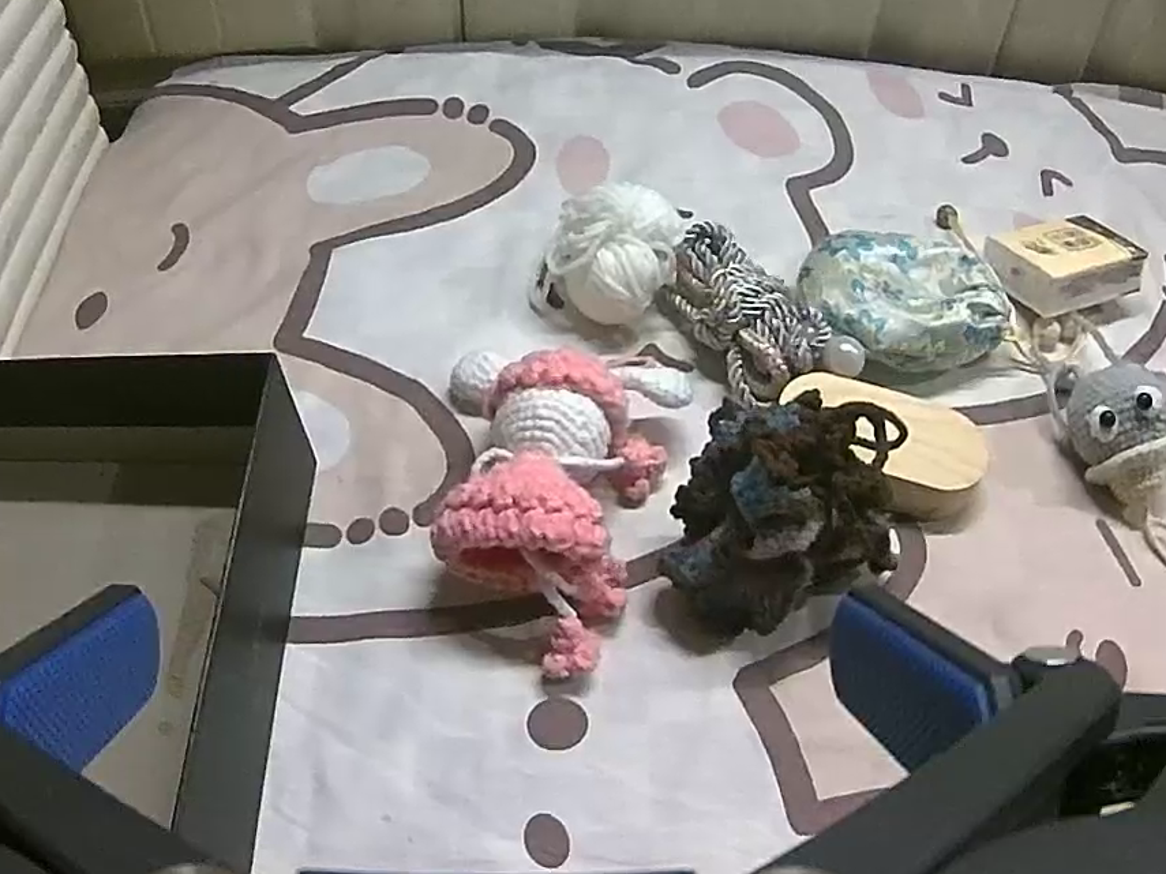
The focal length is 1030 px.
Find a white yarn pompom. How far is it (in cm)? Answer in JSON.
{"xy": [606, 265], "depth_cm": 42.9}
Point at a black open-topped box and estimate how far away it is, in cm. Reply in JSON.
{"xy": [15, 498], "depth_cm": 40.9}
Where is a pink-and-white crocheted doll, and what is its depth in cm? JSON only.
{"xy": [522, 529], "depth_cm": 34.0}
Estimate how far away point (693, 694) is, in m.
0.342
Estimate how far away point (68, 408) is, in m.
0.414
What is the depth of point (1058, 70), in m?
0.571
